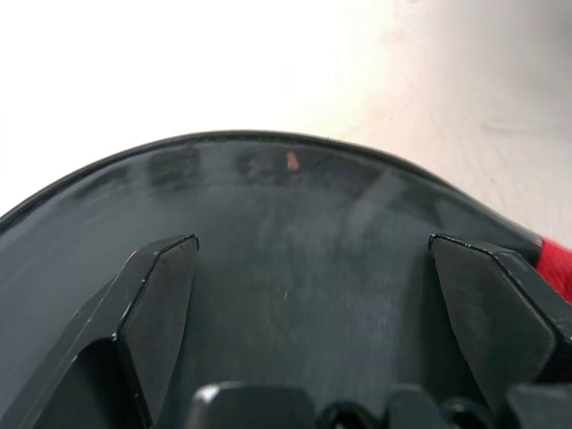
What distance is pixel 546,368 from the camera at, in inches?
2.3 inches
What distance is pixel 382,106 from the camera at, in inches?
5.9 inches
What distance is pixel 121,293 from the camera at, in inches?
2.5 inches
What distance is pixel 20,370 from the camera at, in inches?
3.4 inches
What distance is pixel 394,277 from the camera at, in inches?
4.0 inches
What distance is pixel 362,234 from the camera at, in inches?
4.3 inches
